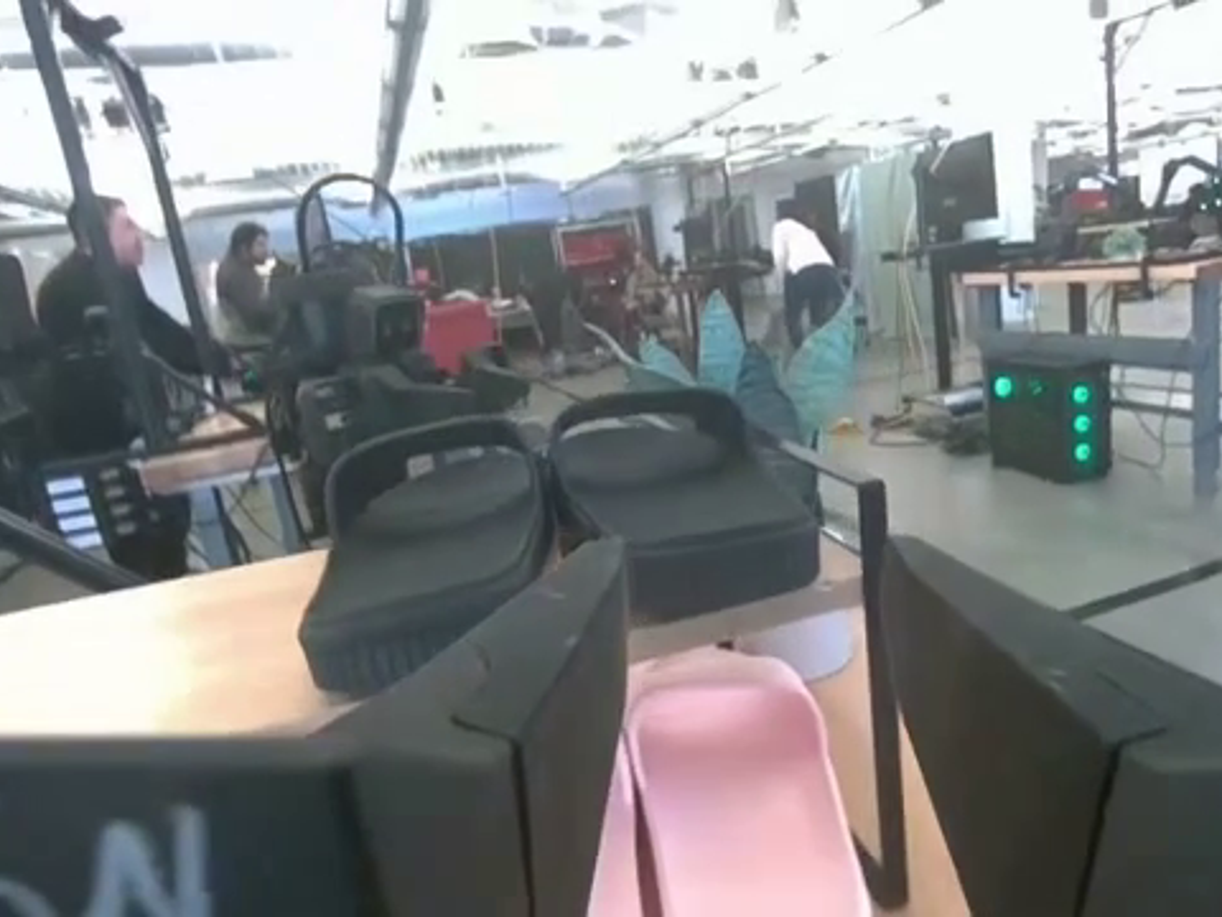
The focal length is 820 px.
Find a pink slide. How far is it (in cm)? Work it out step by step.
Location: (721, 729)
Edges: (646, 811), (830, 773)
Apparent span = sqrt((830 - 646)**2 + (811 - 773)**2) = 188 px
True span ~ 8.5 cm
Depth = focal length * true span / apparent span = 820 * 8.5 / 188 = 37.1 cm
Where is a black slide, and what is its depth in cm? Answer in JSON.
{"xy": [444, 533], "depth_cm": 31.6}
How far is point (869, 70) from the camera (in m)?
4.812
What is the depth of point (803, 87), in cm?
492.0
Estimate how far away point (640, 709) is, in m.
0.452
